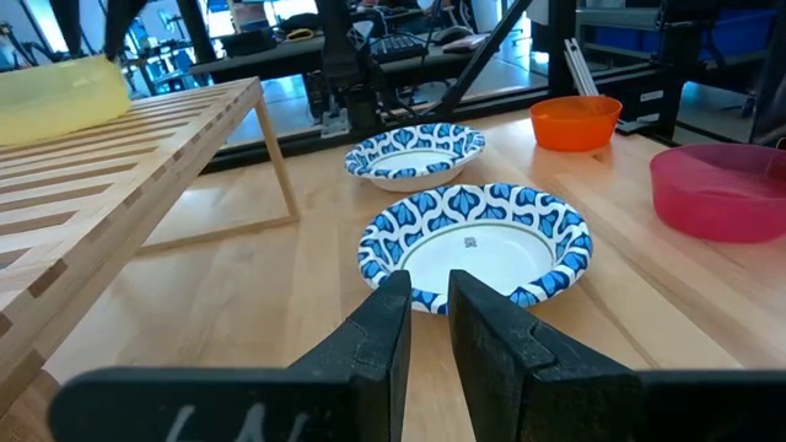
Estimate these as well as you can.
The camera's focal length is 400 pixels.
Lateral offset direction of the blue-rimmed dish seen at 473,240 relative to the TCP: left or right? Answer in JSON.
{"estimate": "right"}

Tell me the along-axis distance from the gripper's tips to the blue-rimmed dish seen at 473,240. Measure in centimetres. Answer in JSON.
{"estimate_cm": 25.4}

